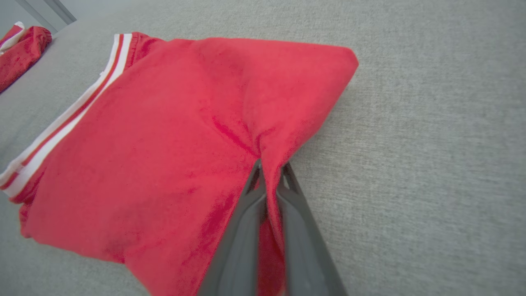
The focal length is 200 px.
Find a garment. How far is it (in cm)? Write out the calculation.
Location: (126, 179)
Opposite edges: (129, 269), (206, 39)
Size in the image = √((206 - 129)² + (269 - 39)²) = 243 px
Real size ≈ 16.9 cm
Distance = focal length × real size / size in the image = 200 × 16.9 / 243 = 13.9 cm
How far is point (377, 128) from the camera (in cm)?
12.3
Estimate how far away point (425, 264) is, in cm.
9.0
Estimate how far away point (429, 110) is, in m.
0.121
